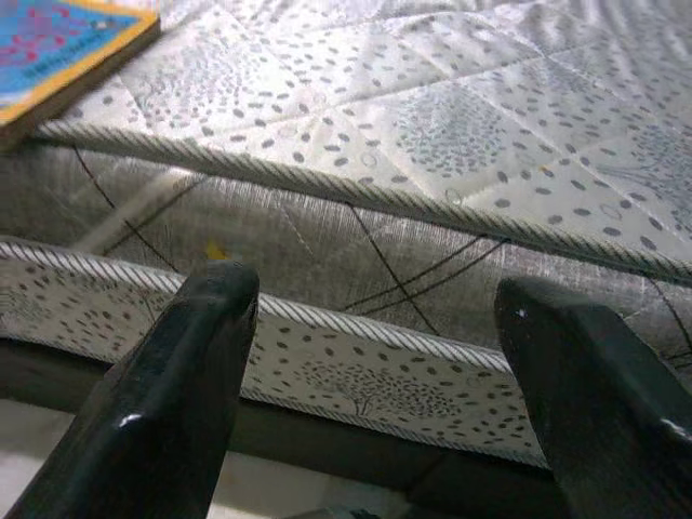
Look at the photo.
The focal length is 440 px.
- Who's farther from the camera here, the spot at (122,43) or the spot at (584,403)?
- The spot at (122,43).
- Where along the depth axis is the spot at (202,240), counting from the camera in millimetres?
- Around 227 mm.
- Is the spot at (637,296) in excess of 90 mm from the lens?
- Yes.
